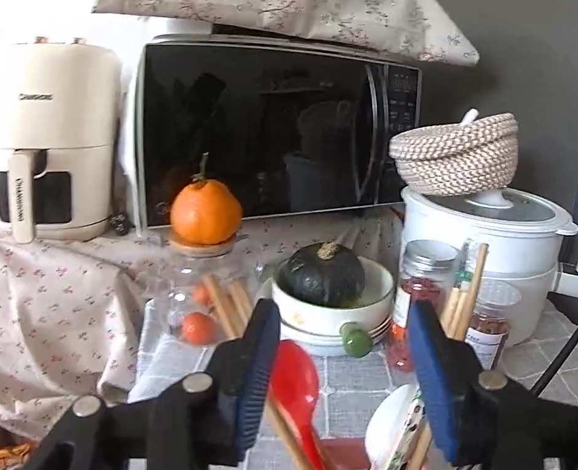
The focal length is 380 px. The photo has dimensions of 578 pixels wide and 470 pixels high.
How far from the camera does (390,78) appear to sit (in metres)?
0.557

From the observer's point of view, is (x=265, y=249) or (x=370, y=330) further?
(x=265, y=249)

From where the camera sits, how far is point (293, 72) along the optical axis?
0.499m

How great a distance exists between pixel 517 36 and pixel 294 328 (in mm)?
646

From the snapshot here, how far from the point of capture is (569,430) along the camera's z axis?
0.187ft

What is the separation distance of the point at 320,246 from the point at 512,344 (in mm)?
283

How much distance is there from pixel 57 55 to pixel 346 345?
1.704ft

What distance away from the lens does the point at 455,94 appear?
0.722 metres

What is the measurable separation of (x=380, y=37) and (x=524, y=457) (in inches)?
22.49

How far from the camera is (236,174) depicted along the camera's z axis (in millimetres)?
521

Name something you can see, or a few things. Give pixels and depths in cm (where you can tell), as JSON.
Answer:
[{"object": "microwave", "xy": [273, 135], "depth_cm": 52.4}, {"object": "red spoon", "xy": [295, 382], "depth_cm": 18.5}, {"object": "air fryer", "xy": [51, 141], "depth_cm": 44.2}, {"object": "white spoon", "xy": [391, 419], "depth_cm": 19.2}, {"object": "white bowl", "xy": [328, 319], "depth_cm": 40.5}, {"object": "white electric pot", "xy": [496, 244]}]

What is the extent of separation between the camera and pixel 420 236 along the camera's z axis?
0.434m

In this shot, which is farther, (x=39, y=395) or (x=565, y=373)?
(x=39, y=395)

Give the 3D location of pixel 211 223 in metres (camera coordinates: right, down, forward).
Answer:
(-0.084, -0.012, 0.406)

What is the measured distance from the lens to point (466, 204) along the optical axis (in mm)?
437

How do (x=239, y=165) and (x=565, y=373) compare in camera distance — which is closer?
(x=565, y=373)

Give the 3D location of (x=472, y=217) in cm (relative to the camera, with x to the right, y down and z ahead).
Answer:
(19.9, -1.8, 38.1)

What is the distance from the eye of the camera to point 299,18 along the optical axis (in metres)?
0.454
